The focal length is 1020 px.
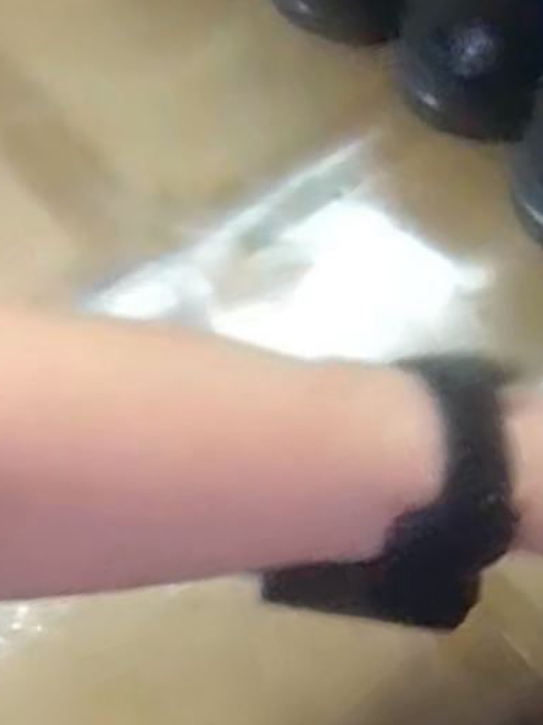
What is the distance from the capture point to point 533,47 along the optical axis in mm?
492

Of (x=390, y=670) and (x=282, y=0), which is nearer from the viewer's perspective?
(x=390, y=670)

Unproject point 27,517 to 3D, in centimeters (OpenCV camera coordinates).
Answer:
(-5.2, 3.3, 21.9)

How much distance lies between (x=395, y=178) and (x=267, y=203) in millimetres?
70

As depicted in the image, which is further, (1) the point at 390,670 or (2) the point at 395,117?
(2) the point at 395,117

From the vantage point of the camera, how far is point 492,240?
0.533 meters

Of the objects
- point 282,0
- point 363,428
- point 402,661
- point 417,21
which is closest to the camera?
point 363,428

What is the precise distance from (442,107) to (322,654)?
295mm

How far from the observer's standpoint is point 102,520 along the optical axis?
22.7 cm

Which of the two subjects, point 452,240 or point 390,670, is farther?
point 452,240

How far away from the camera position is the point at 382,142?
1.807 ft

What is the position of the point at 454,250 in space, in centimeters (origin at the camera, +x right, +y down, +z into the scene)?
(9.6, -5.8, 53.1)

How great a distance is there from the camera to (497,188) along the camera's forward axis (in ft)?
1.787

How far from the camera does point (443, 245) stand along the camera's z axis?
0.531m

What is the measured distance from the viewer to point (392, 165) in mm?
545

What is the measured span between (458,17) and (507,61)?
32mm

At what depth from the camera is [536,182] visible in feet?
1.620

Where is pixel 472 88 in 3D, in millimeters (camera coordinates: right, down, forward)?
(105, -142, 532)

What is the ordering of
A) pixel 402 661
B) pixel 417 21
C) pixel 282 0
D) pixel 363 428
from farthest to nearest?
1. pixel 282 0
2. pixel 417 21
3. pixel 402 661
4. pixel 363 428

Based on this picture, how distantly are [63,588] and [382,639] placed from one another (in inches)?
9.30

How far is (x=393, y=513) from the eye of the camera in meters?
0.261

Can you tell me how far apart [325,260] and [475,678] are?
0.719 feet

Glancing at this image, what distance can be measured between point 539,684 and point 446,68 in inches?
12.26
